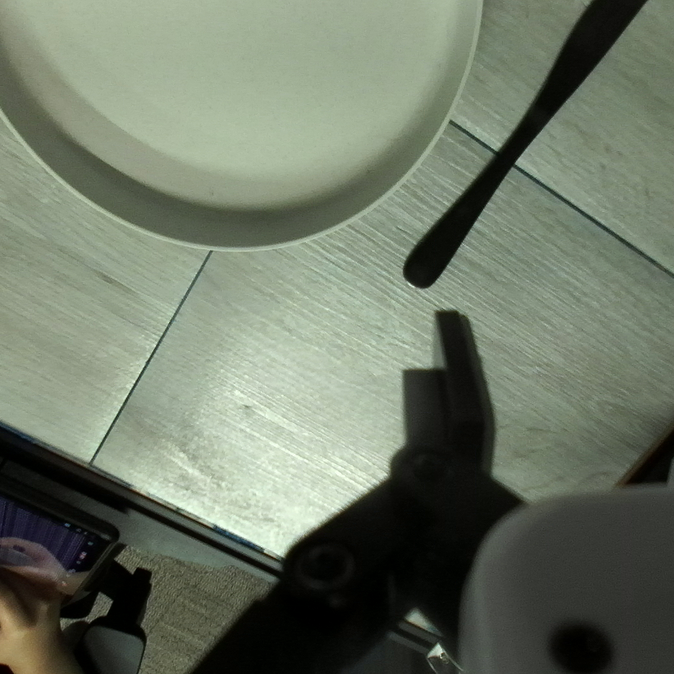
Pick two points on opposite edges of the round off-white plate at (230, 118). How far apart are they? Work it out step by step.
Actual size ~ 22.2 cm
Edge pixels: (10, 124), (444, 124)
Size in pixels = 444 - 10 = 434 px
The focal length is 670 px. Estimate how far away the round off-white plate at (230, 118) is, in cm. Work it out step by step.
Distance from the camera = focal length * actual size / size in pixels = 670 * 22.2 / 434 = 34.3 cm
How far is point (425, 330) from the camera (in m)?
0.42
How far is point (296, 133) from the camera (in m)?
0.36
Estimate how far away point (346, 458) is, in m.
0.45
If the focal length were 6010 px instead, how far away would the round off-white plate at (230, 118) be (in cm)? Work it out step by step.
Distance from the camera = focal length * actual size / size in pixels = 6010 * 22.2 / 434 = 307.4 cm
